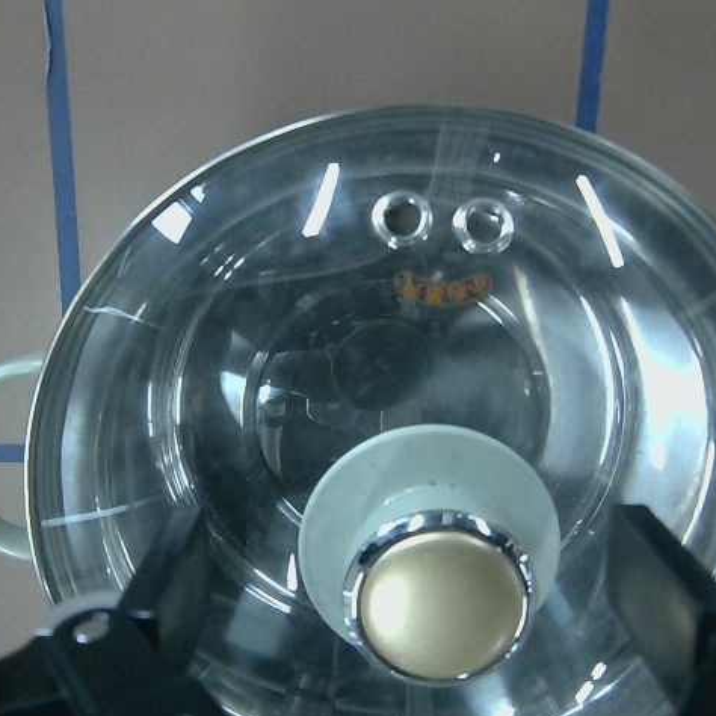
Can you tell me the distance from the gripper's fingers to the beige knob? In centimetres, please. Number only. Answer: 1.7
